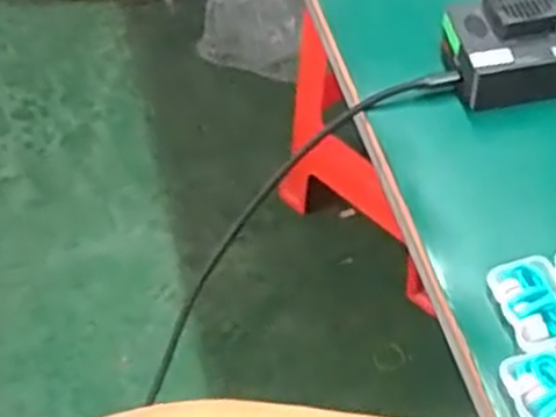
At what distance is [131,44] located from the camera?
1811 millimetres

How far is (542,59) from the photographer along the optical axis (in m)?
0.548

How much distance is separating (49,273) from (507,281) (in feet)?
3.640

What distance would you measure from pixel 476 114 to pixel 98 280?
977mm

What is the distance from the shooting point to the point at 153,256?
142.5 centimetres

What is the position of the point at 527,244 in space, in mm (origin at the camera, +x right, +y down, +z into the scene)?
(146, 21, 497)

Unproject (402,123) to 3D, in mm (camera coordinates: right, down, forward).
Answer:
(80, -54, 558)

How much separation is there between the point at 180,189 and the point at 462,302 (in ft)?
3.709

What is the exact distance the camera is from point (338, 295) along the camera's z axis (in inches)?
54.29

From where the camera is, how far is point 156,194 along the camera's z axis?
1.545 metres

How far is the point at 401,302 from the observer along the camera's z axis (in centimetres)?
134.5

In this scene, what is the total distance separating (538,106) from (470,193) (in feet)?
0.292

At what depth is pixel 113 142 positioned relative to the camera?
1627mm

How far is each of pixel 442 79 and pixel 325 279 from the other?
853 mm

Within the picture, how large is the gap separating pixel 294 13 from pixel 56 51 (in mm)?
493

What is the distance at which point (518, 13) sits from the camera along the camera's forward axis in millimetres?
554

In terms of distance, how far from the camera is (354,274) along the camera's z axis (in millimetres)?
1385

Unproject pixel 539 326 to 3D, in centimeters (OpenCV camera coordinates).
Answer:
(13.6, 6.1, 44.0)
